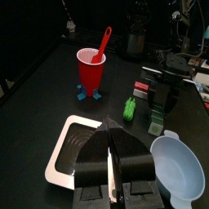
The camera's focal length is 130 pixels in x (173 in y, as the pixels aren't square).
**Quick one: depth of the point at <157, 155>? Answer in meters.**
It's 0.355m away.

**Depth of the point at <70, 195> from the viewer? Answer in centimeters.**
28.8cm or so.

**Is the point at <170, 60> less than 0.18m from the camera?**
no

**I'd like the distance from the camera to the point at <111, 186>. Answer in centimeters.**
Depth: 26.7cm.

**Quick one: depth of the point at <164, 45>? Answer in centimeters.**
Approximately 82.6cm.

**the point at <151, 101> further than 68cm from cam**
no

